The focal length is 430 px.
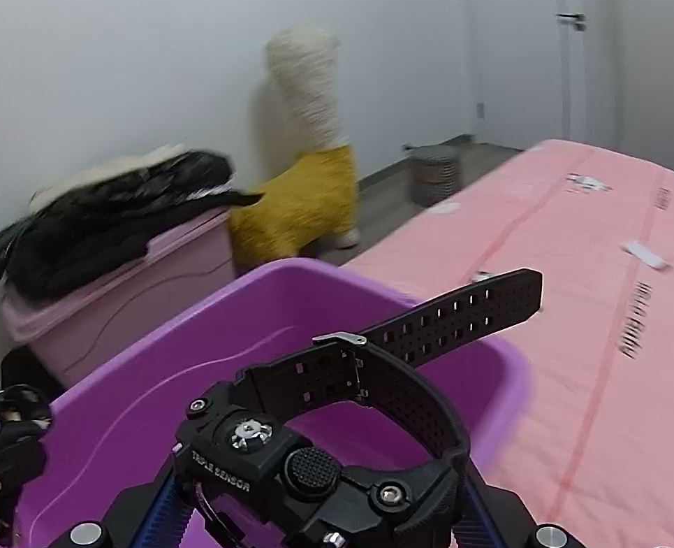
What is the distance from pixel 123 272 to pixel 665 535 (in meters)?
1.11

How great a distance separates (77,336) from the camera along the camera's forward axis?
91.3 cm

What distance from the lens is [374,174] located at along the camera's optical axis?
2.41 metres

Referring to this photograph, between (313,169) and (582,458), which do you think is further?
(313,169)

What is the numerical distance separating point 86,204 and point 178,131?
631 millimetres

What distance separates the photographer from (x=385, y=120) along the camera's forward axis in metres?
2.35

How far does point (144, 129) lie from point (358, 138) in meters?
1.19

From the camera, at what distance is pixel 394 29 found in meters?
2.16

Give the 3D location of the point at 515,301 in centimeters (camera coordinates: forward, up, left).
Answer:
(15.0, -0.8, -6.7)

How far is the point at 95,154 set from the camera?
4.210 ft

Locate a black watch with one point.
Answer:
[316, 501]

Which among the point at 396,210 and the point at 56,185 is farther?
the point at 396,210

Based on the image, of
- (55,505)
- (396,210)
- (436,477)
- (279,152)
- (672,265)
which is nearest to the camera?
(436,477)

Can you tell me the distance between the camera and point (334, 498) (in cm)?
7.8

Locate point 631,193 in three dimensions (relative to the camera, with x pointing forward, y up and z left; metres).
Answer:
(0.895, 0.237, -0.741)

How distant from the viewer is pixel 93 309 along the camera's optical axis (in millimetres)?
926

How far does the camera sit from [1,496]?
0.12 meters

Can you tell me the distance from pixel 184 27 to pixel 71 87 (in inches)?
19.03
